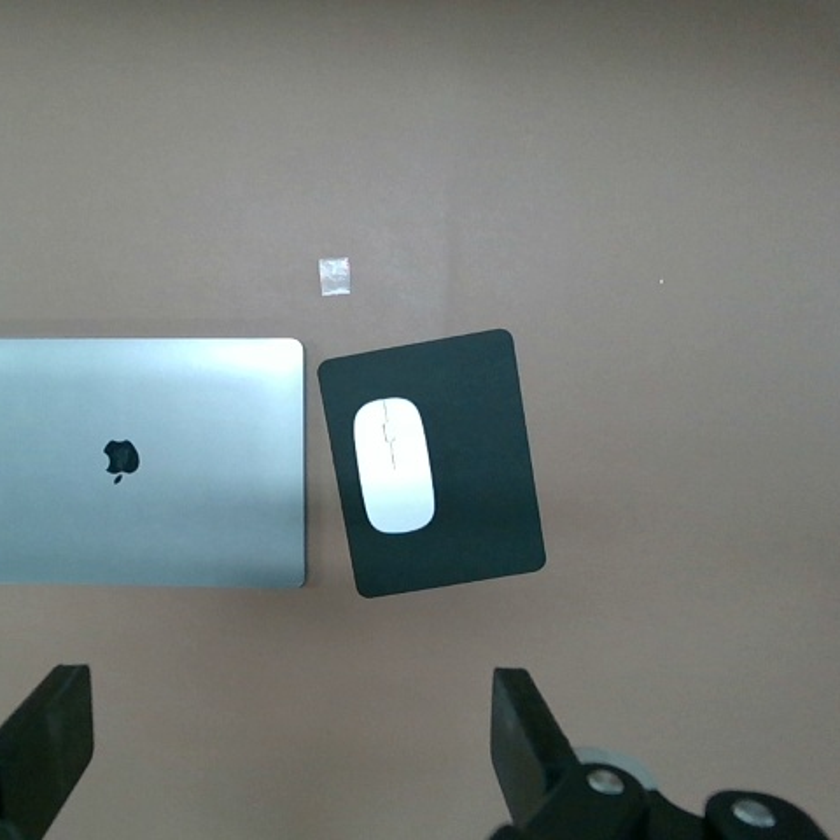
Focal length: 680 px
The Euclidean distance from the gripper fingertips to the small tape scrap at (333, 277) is seventeen inches.
